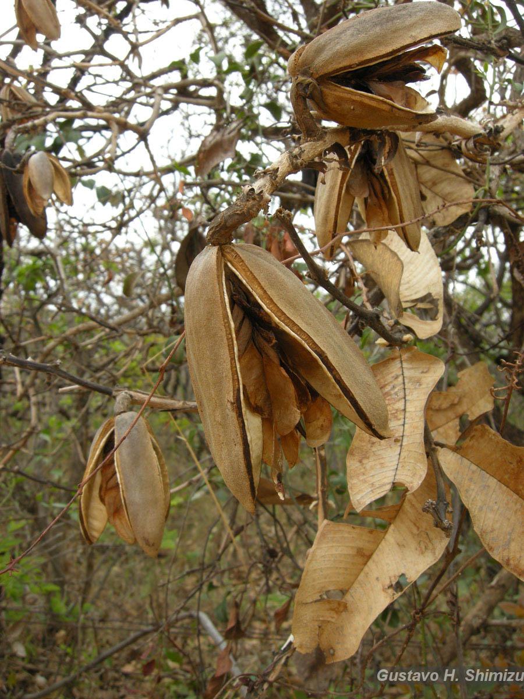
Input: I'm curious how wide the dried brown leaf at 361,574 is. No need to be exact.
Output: roughly 4cm
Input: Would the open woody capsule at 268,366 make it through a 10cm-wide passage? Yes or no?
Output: yes
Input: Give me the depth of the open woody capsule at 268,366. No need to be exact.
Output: roughly 31cm
